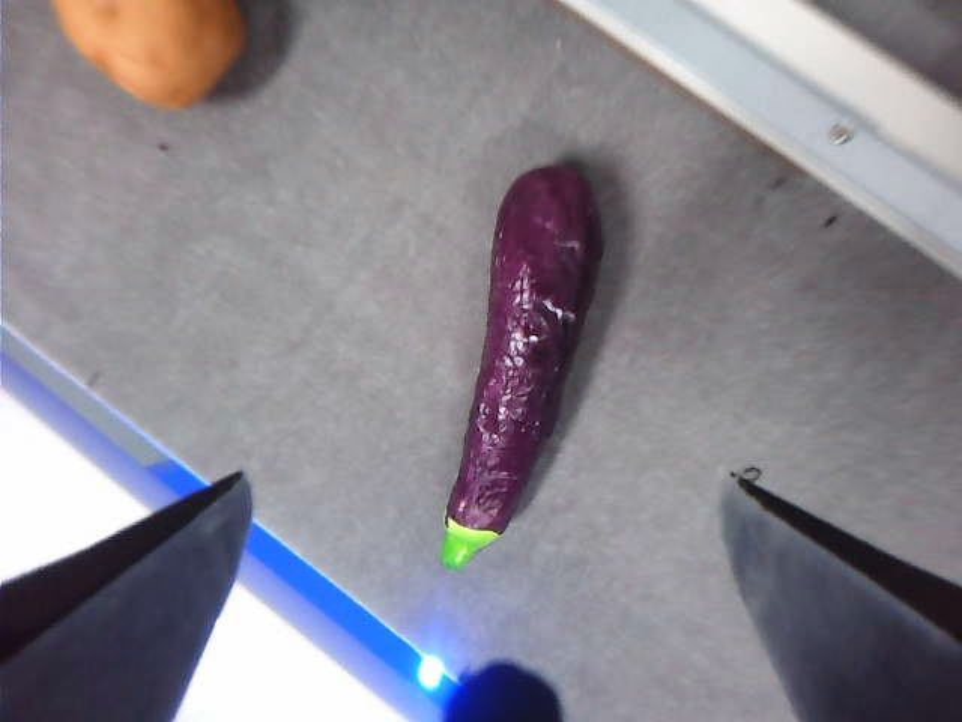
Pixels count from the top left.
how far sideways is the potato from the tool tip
Around 12 cm to the left.
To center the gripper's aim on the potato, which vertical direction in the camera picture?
In the picture, up.
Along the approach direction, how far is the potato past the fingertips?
Close to 15 cm.
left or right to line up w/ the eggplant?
Going by the photo, right.
